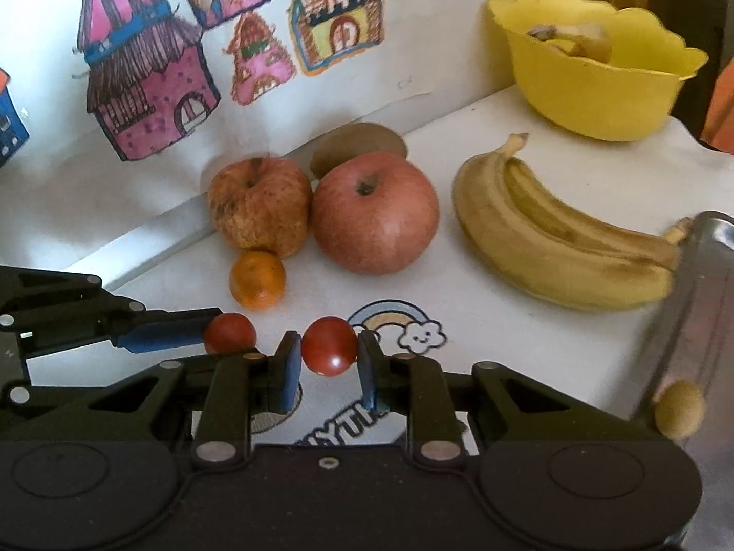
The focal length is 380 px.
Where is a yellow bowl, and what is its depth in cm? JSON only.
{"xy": [621, 100], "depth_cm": 21.8}
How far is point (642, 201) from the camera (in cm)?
22.2
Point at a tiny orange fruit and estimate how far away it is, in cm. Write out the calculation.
Pixel: (257, 273)
Opposite edges: (257, 250), (257, 309)
Apparent size = 309 − 250 = 59 px
Physical size ≈ 3.3 cm
Depth = focal length × physical size / apparent size = 380 × 3.3 / 59 = 21.3 cm
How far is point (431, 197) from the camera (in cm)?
19.6
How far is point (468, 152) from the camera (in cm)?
29.5
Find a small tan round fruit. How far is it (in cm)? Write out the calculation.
Pixel: (348, 141)
Opposite edges: (313, 157), (399, 135)
Apparent size = √((399 − 313)² + (157 − 135)²) = 89 px
Physical size ≈ 5.9 cm
Depth = focal length × physical size / apparent size = 380 × 5.9 / 89 = 25.2 cm
